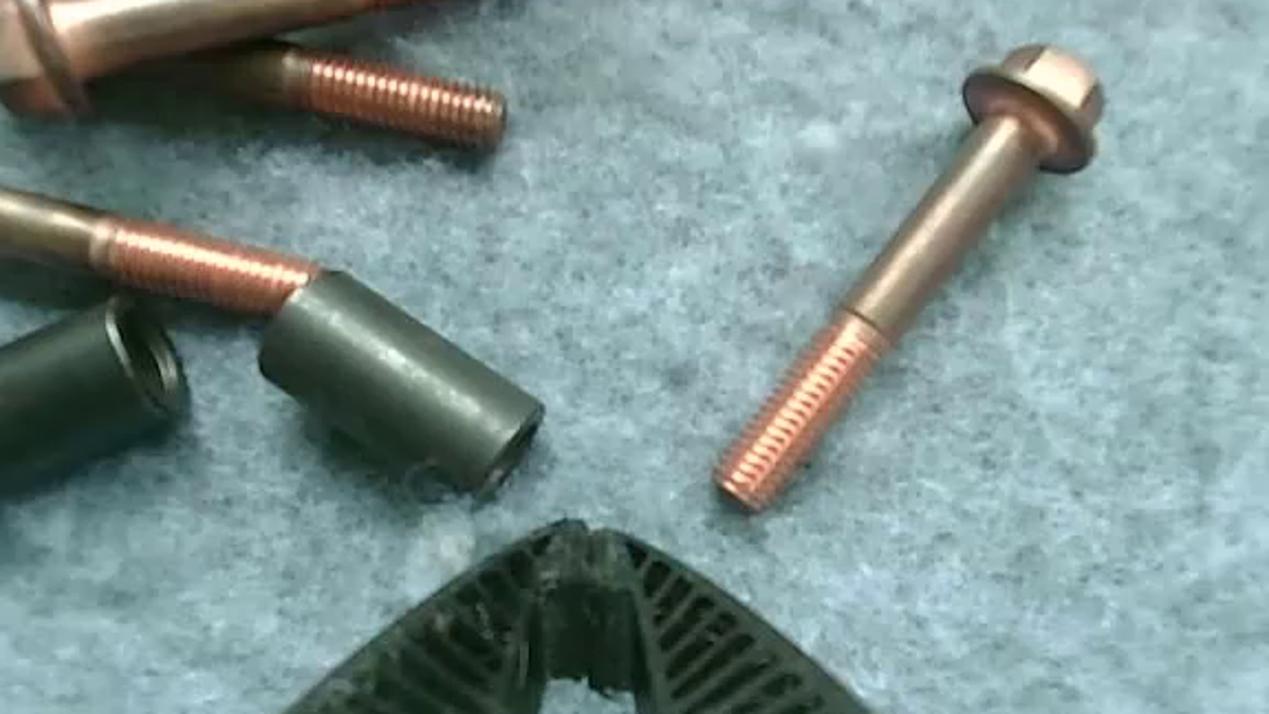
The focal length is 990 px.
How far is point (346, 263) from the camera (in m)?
0.143
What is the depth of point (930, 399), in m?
0.141
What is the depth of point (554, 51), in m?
0.148
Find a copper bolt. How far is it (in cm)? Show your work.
Position in the image: (278, 73)
Opposite edges: (193, 55), (505, 123)
Apparent size = √((505 - 193)² + (123 - 55)²) = 319 px
Physical size ≈ 4.3 cm
Depth = focal length · physical size / apparent size = 990 · 4.3 / 319 = 13.3 cm
